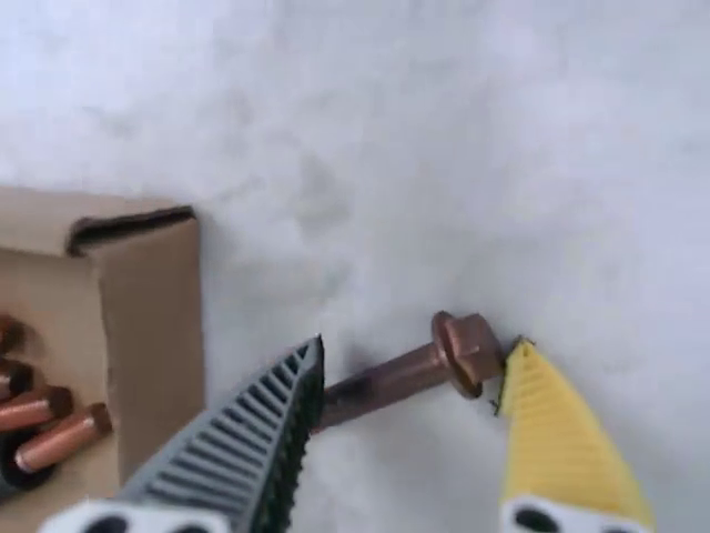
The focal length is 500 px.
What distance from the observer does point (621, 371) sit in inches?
5.20

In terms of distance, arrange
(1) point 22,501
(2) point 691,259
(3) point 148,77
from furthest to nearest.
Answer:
(1) point 22,501
(3) point 148,77
(2) point 691,259

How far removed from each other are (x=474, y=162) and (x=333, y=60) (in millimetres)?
45

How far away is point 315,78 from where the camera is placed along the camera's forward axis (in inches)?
5.25

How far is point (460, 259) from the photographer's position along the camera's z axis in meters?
0.136

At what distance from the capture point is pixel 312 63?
0.435ft

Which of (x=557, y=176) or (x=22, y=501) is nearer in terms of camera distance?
(x=557, y=176)

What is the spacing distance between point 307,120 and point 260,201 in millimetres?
28

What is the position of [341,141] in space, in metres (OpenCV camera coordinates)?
(-0.004, -0.035, 0.136)

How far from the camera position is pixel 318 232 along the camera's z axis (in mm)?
145

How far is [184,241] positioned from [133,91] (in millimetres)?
46

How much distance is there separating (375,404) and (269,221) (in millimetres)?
62

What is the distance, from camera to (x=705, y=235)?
4.67 inches

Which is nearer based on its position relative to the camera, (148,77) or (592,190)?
(592,190)

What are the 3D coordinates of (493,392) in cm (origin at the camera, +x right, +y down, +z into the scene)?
(3.9, 3.4, 14.1)

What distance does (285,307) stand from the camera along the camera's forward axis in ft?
0.509

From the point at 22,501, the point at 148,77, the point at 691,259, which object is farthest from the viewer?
the point at 22,501

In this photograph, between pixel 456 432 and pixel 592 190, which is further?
pixel 456 432

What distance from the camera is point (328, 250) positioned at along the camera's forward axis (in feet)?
0.478

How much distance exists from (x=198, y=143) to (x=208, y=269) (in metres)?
0.038

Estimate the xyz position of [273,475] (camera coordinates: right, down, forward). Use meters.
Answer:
(-0.014, 0.036, 0.089)

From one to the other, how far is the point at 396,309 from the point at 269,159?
56 mm

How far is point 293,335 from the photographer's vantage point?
0.157 m
